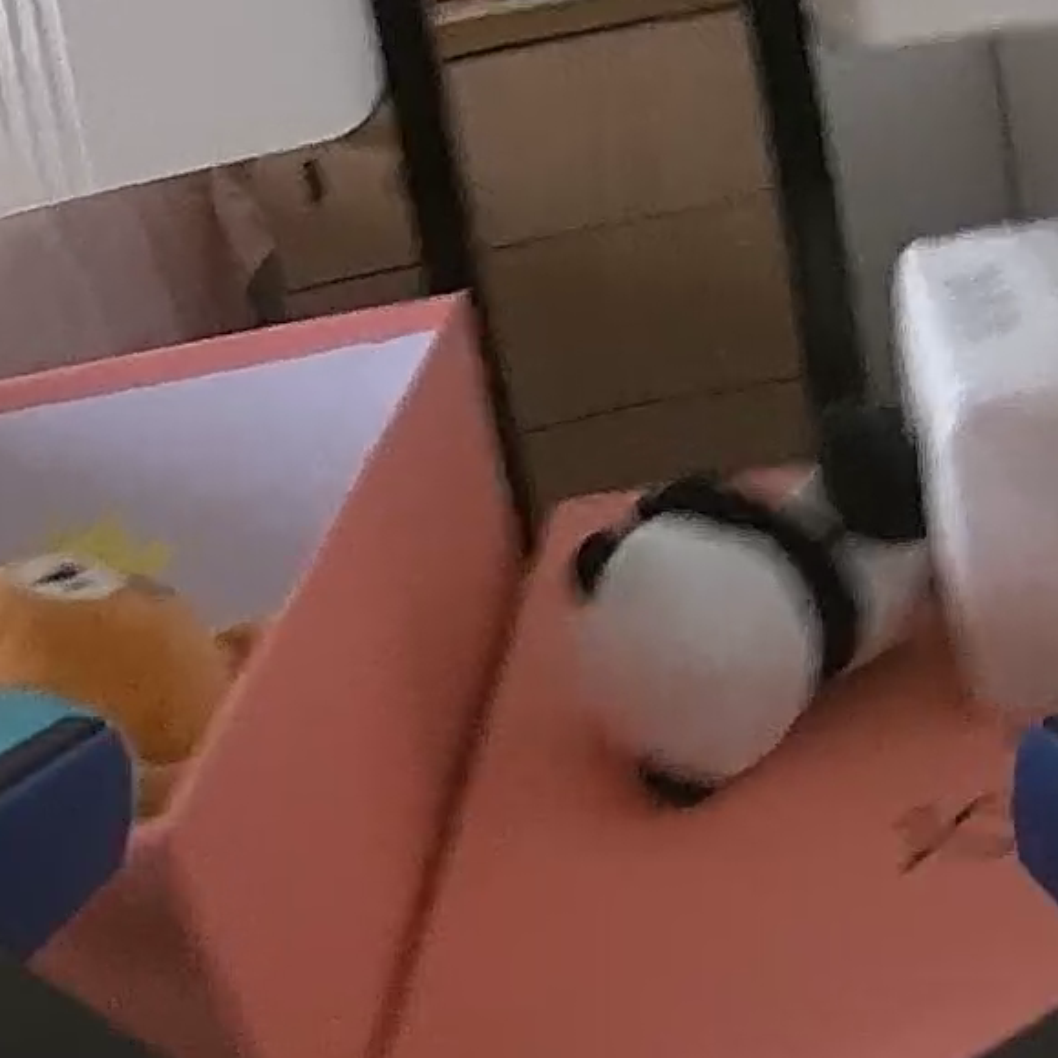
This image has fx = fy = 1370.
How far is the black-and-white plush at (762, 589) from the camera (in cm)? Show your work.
Actual size ≈ 6.1 cm
Endpoints: (681, 480), (830, 681)
Size in the image = √((830 - 681)² + (681 - 480)²) = 250 px
Distance = focal length × actual size / size in the image = 1370 × 6.1 / 250 = 33.4 cm
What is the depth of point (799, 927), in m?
0.263
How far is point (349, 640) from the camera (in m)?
0.288
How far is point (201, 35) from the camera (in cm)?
50.8
